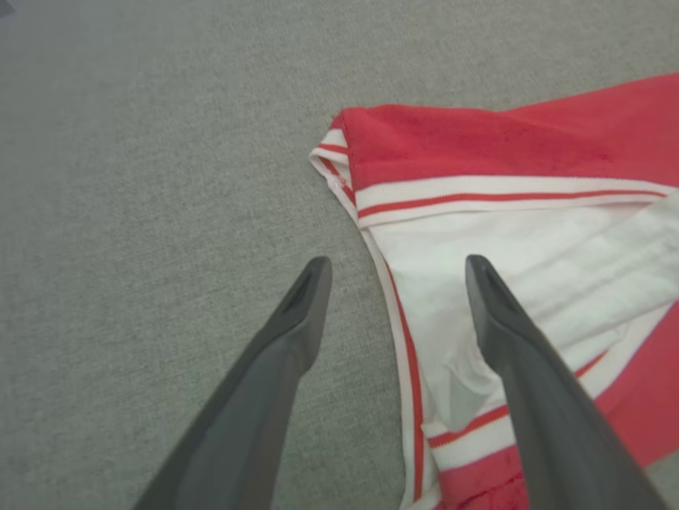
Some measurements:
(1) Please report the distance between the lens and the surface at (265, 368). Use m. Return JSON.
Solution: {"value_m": 0.072}
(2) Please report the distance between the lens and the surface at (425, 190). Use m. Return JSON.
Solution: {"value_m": 0.151}
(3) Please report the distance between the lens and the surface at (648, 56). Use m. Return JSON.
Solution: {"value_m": 0.170}
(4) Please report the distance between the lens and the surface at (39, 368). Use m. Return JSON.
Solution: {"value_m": 0.156}
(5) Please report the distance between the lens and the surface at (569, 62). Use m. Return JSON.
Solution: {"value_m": 0.174}
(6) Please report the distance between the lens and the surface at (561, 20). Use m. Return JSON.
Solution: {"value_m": 0.188}
